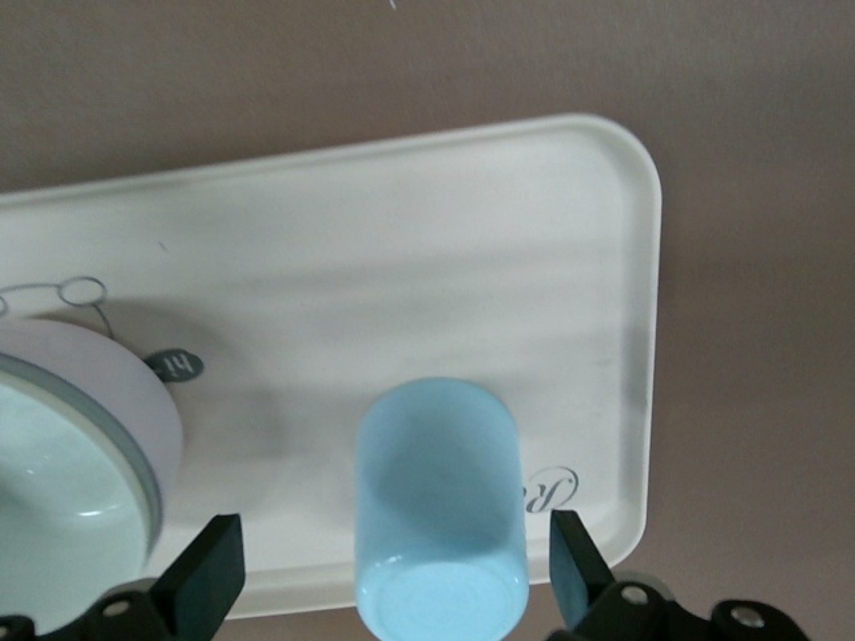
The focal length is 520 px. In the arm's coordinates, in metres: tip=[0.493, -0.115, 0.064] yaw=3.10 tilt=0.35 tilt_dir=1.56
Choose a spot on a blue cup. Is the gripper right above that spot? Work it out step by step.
Blue cup: at (441, 506)
Spot straight below the gripper: (399, 522)
Error right in the image ≈ 0.013 m
Error up in the image ≈ 0.005 m
Image right, in the arm's axes = (cos(yaw), sin(yaw)) = (cos(3.10), sin(3.10)) = (-0.999, 0.042)
Image up, in the arm's axes = (-sin(yaw), cos(yaw)) = (-0.042, -0.999)
Move = error right · image right + error up · image up = 0.013 · (-0.999, 0.042) + 0.005 · (-0.042, -0.999) = (-0.013, -0.004) m
Target = tip + move = (0.493, -0.115) + (-0.013, -0.004) = (0.480, -0.119) m
Length of the move = √((-0.013)² + (-0.004)²) = 0.014 m
Lined up (within 0.02 m)? 0.014 < 0.02, so yes
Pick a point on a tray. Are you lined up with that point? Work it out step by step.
Tray: at (401, 255)
Spot straight below the gripper: (399, 522)
Error right in the image ≈ 0.000 m
Error up in the image ≈ 0.066 m
Image right, in the arm's axes = (cos(yaw), sin(yaw)) = (cos(3.10), sin(3.10)) = (-0.999, 0.042)
Image up, in the arm's axes = (-sin(yaw), cos(yaw)) = (-0.042, -0.999)
Move = error right · image right + error up · image up = 0.000 · (-0.999, 0.042) + 0.066 · (-0.042, -0.999) = (-0.003, -0.066) m
Target = tip + move = (0.493, -0.115) + (-0.003, -0.066) = (0.490, -0.181) m
Length of the move = √((-0.003)² + (-0.066)²) = 0.066 m
Lined up (within 0.02 m)? 0.066 ≥ 0.02, so no
